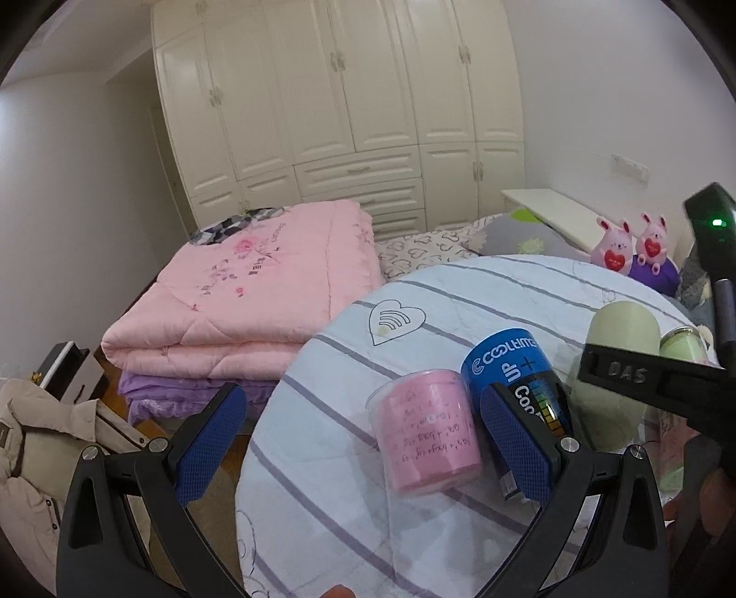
Input: how far apart the cream wardrobe at (341, 101) and the blue can at (504, 368)
Answer in m. Answer in JSON.
Output: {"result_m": 1.782}
Input: which of the round table at (350, 543) and the cream wardrobe at (341, 101) does the camera see from farther away
Answer in JSON.
Output: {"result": "cream wardrobe"}
Input: What distance separates the blue can at (504, 368) from the camera? Answer in m. Answer in JSON.
Output: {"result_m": 0.162}
Input: I want to know how far the folded pink quilt at (258, 295) is from the round table at (350, 543). Answer in m. Answer in JSON.
Output: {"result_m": 0.673}
Input: Please identify which of the folded pink quilt at (258, 295) and the point at (555, 198) is nearest the camera. Answer in JSON.
Output: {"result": "folded pink quilt at (258, 295)"}
Input: Ranking the point at (340, 410) and the point at (464, 447) by distance from the camera, which comes out farther? Answer in JSON.
Output: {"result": "point at (340, 410)"}
